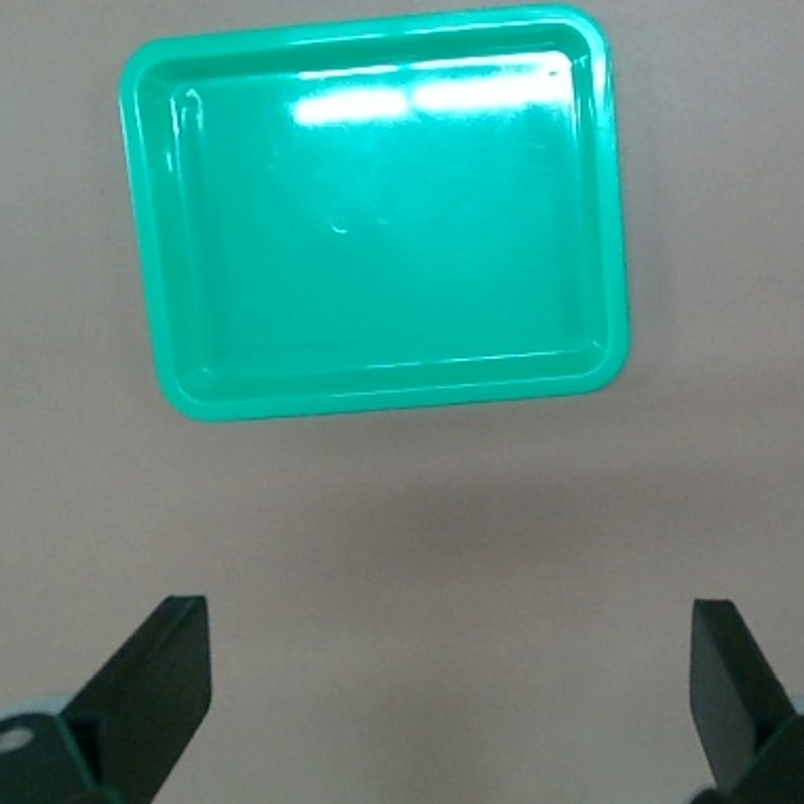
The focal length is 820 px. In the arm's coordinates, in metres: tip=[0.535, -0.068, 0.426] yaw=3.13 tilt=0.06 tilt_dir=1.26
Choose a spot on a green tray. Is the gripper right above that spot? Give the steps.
Green tray: pixel (378, 199)
Spot straight below the gripper: (501, 305)
Error right in the picture ≈ -0.086 m
Error up in the picture ≈ 0.079 m
Picture right, in the arm's axes = (cos(yaw), sin(yaw)) = (cos(3.13), sin(3.13)) = (-1.000, 0.012)
Picture up, in the arm's axes = (-sin(yaw), cos(yaw)) = (-0.012, -1.000)
Move = error right × picture right + error up × picture up = -0.086 × (-1.000, 0.012) + 0.079 × (-0.012, -1.000) = (0.085, -0.080) m
Target = tip + move = (0.535, -0.068) + (0.085, -0.080) = (0.620, -0.148) m
Length of the move = √(0.085² + (-0.080)²) = 0.117 m
Lined up (within 0.02 m)? 0.117 ≥ 0.02, so no
